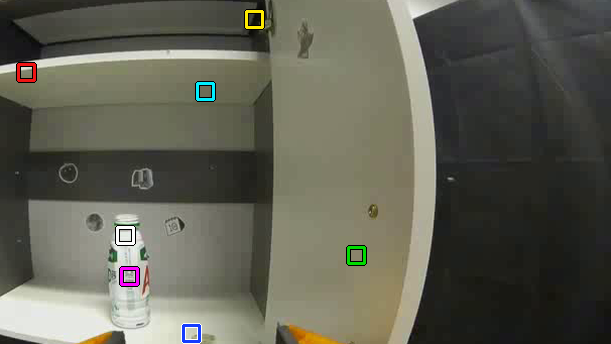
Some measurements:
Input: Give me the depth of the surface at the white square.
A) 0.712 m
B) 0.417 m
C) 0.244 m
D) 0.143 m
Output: B
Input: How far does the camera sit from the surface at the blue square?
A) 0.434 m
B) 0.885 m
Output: A
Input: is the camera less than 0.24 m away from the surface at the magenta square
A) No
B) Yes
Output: A
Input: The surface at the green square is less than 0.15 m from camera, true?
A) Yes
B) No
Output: B
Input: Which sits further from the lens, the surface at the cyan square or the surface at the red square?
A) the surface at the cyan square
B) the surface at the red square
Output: A
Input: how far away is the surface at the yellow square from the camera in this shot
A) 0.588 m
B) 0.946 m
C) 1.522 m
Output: A
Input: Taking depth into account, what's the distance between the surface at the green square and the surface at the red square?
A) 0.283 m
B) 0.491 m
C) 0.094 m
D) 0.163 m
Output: B
